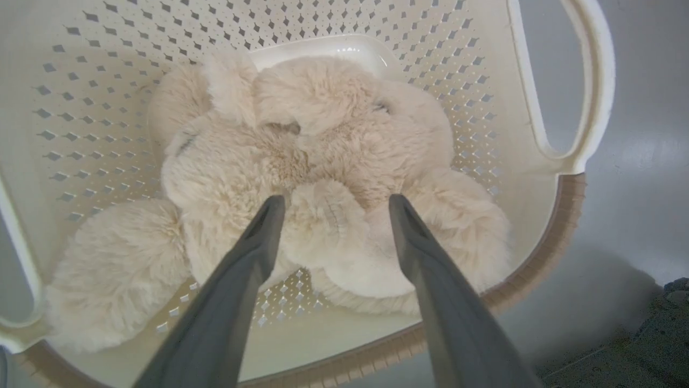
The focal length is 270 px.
(1) Who's closer to the camera, point [214, 63] or point [442, 69]?
Solution: point [214, 63]
(2) How much further from the lens than point [252, 285] is point [231, 174] in m?
Solution: around 0.066 m
(3) Pick the farther one: point [292, 204] or point [596, 281].
Solution: point [596, 281]
(4) Range to point [506, 67] in m?
Solution: around 0.154 m
(5) how far away is point [214, 63] from point [252, 285]
Measure in m.
Solution: around 0.121 m
(6) Distance from point [292, 204] to point [596, 281] in m?
Solution: around 0.409 m
